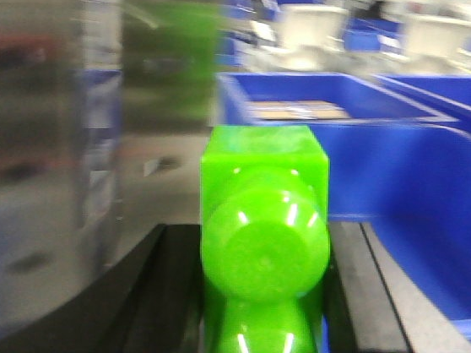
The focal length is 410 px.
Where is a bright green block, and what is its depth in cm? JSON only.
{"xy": [265, 252], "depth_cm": 8.5}
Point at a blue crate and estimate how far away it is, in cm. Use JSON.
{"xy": [446, 201], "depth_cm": 59.2}
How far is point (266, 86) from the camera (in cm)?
106.4
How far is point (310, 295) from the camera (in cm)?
9.5
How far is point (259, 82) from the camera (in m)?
1.062
